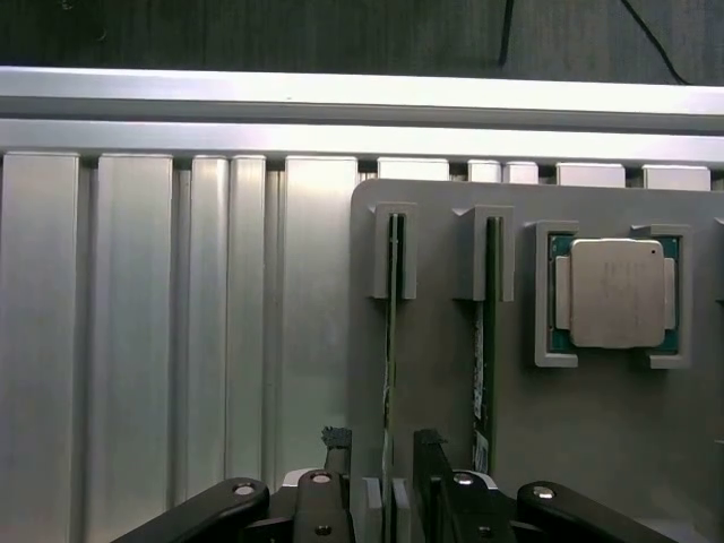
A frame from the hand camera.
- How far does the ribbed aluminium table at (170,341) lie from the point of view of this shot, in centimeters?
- about 18.9 cm
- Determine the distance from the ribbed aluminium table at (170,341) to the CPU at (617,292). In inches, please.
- about 7.2 in
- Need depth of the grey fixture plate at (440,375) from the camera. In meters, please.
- about 0.183 m
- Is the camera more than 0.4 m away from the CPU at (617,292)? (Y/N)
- N
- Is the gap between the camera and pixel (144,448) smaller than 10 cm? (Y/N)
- N
